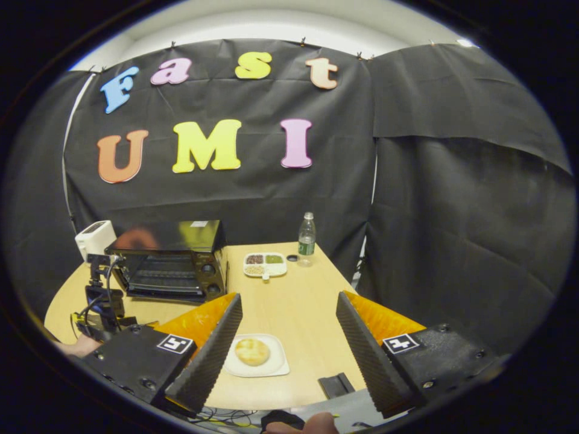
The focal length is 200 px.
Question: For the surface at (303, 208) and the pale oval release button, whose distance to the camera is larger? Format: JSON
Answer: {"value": null}

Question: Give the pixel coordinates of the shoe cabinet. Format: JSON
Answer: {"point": null}

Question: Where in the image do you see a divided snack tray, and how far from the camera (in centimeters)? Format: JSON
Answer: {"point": [264, 264], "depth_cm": 66.1}

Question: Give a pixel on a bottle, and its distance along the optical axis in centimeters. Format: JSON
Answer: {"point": [306, 235], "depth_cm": 65.8}

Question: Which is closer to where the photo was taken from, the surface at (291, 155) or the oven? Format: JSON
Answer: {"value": "oven"}

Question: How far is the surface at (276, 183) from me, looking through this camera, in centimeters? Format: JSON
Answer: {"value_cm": 97.8}

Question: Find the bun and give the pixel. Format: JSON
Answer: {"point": [252, 351]}

